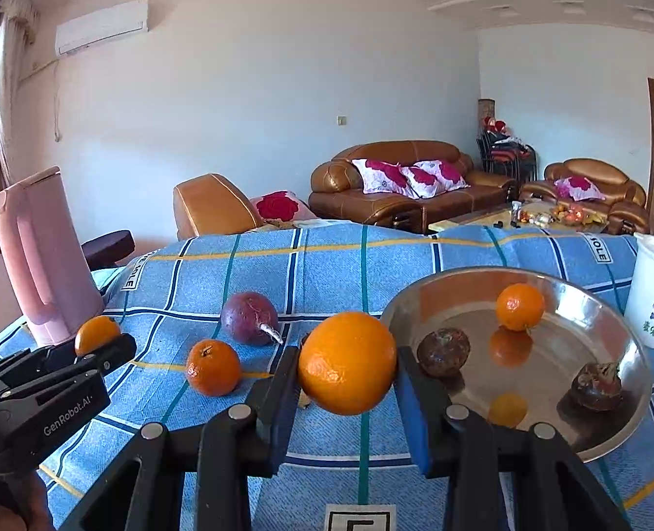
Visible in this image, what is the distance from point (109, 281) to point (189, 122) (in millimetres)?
2088

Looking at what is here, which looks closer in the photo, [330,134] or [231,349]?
[231,349]

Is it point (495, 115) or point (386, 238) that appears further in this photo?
point (495, 115)

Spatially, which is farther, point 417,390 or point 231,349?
point 231,349

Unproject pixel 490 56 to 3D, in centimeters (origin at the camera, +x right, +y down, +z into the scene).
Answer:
(233.4, -314.4, 312.9)

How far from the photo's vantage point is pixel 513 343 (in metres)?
0.225

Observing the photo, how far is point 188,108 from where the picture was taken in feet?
6.464

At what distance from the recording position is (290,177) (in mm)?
2593

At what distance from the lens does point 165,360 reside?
255 millimetres

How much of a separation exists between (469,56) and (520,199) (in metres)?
2.398

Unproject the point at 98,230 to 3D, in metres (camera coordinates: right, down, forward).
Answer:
(-1.826, -0.297, 1.863)

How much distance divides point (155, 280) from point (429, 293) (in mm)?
334

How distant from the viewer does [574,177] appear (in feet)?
7.721

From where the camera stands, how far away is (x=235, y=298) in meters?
0.262

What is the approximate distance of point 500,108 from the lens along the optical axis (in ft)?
11.023

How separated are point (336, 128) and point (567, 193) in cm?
249.1

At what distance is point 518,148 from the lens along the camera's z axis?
300.3 cm
